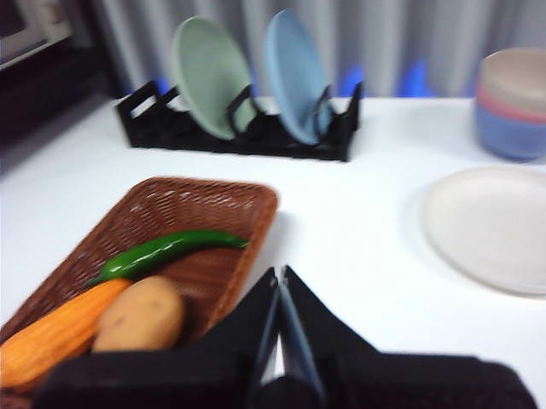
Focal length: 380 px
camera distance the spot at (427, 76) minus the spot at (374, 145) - 0.111 m.
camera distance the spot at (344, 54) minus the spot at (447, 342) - 0.406 m.
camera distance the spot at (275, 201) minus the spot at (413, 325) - 0.068 m.
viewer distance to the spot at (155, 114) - 0.710 m.
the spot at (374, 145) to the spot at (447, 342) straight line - 0.362 m.
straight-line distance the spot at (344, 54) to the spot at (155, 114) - 0.382 m.
